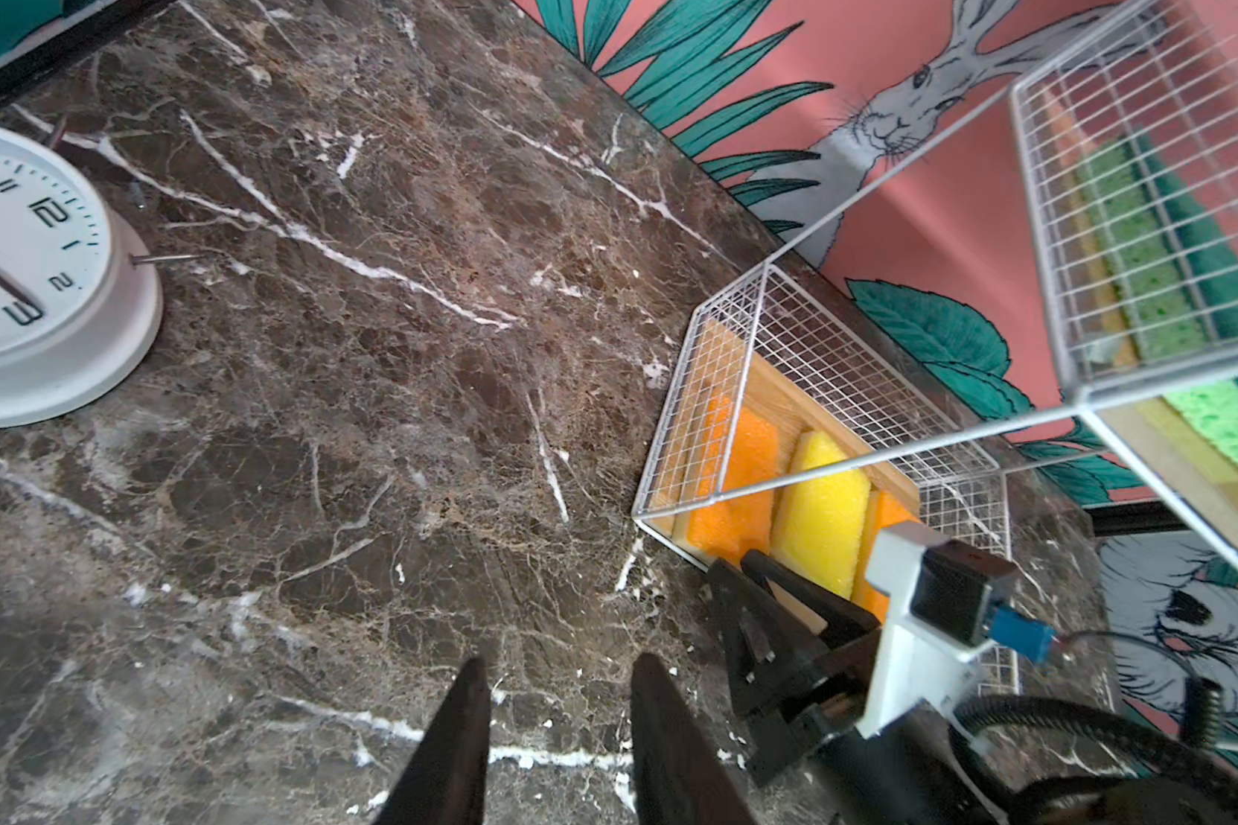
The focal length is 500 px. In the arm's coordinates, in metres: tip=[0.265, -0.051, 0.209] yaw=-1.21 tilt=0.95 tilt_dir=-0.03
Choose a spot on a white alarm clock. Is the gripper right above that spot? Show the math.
White alarm clock: at (7, 299)
Going straight down, the gripper lands at: (367, 641)
Gap right in the picture ≈ -0.160 m
Gap up in the picture ≈ 0.121 m
Picture right, in the arm's axes = (cos(yaw), sin(yaw)) = (cos(-1.21), sin(-1.21)) = (0.353, -0.936)
Picture up, in the arm's axes = (-sin(yaw), cos(yaw)) = (0.936, 0.353)
Move = gap right × picture right + gap up × picture up = -0.160 × (0.353, -0.936) + 0.121 × (0.936, 0.353) = (0.057, 0.192) m
New position = tip + move = (0.265, -0.051) + (0.057, 0.192) = (0.322, 0.141) m
Length of the move = √(0.057² + 0.192²) = 0.200 m
Lined up (within 0.02 m)? 0.200 ≥ 0.02, so no
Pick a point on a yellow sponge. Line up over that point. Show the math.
Yellow sponge: at (821, 513)
Going straight down, the gripper lands at: (367, 641)
Gap right in the picture ≈ 0.328 m
Gap up in the picture ≈ 0.077 m
Picture right, in the arm's axes = (cos(yaw), sin(yaw)) = (cos(-1.21), sin(-1.21)) = (0.353, -0.936)
Picture up, in the arm's axes = (-sin(yaw), cos(yaw)) = (0.936, 0.353)
Move = gap right × picture right + gap up × picture up = 0.328 × (0.353, -0.936) + 0.077 × (0.936, 0.353) = (0.188, -0.280) m
New position = tip + move = (0.265, -0.051) + (0.188, -0.280) = (0.453, -0.331) m
Length of the move = √(0.188² + (-0.280)²) = 0.337 m
Lined up before moving (within 0.02 m)? 0.337 ≥ 0.02, so no
